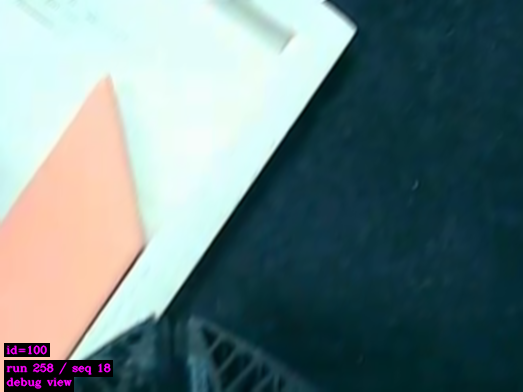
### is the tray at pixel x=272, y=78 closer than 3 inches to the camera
No.

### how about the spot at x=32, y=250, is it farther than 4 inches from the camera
Yes.

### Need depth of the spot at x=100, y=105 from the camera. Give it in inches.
6 inches.

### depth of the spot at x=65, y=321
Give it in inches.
6 inches.

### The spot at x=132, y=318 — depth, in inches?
6 inches.

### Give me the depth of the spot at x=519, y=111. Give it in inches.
7 inches.

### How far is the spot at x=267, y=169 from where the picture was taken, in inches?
6 inches.

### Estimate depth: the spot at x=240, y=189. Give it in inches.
6 inches.

